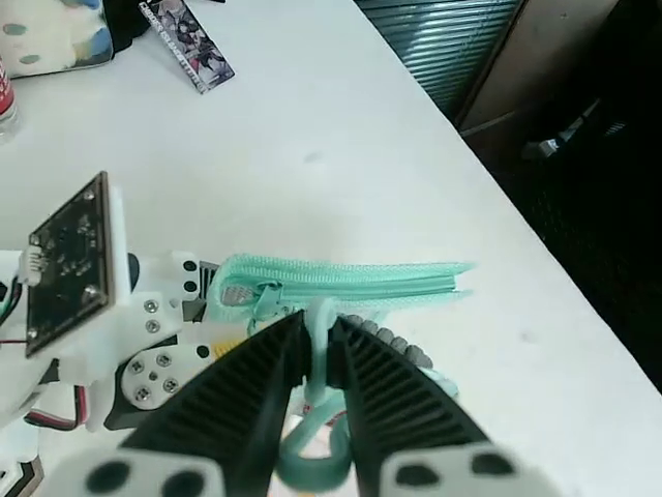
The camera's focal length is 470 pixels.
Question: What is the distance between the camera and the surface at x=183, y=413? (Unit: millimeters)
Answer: 91 millimeters

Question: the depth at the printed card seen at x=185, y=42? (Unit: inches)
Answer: 18.8 inches

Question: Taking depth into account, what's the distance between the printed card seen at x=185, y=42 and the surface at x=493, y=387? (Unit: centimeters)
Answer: 44.9 centimeters

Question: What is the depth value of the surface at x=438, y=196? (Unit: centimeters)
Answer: 50.7 centimeters

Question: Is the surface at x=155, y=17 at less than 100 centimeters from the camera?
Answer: Yes

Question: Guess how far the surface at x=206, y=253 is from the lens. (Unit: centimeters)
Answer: 40.2 centimeters

